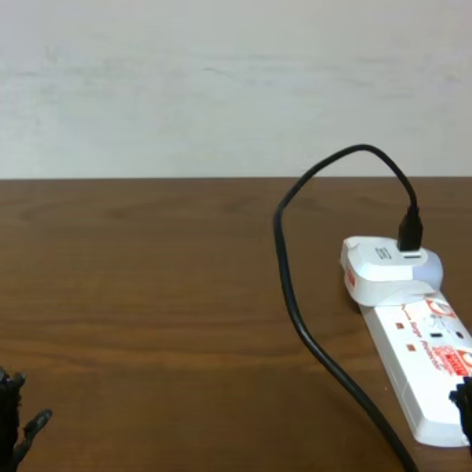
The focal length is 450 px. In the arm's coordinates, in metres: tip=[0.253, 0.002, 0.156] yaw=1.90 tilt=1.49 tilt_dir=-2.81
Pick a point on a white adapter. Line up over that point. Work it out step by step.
White adapter: at (429, 351)
Spot straight below the gripper: below the image
Error right in the image ≈ 0.132 m
Error up in the image ≈ 0.165 m
Image right, in the arm's axes = (cos(yaw), sin(yaw)) = (cos(1.90), sin(1.90)) = (-0.323, 0.946)
Image up, in the arm's axes = (-sin(yaw), cos(yaw)) = (-0.946, -0.323)
Move = error right × image right + error up × image up = 0.132 × (-0.323, 0.946) + 0.165 × (-0.946, -0.323) = (-0.199, 0.072) m
New position = tip + move = (0.253, 0.002) + (-0.199, 0.072) = (0.054, 0.074) m
Distance to move = √((-0.199)² + 0.072²) = 0.212 m
Lined up to begin with (within 0.02 m)? 0.212 ≥ 0.02, so no
